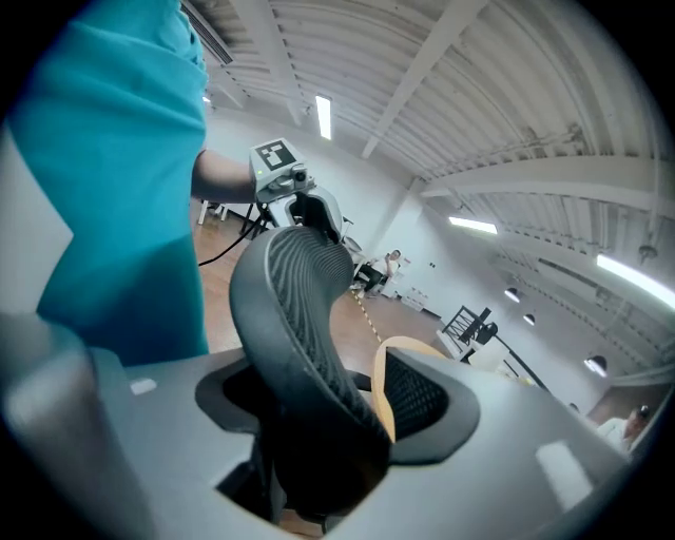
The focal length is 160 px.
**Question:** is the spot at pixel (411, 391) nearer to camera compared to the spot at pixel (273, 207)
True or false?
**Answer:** true

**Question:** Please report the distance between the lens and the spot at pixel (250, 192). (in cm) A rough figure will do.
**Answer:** ~30 cm

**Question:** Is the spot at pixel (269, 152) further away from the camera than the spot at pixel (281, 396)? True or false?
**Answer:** true

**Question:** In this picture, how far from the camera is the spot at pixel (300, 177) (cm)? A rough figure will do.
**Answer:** ~25 cm

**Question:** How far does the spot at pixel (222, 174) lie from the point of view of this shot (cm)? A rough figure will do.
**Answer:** ~27 cm

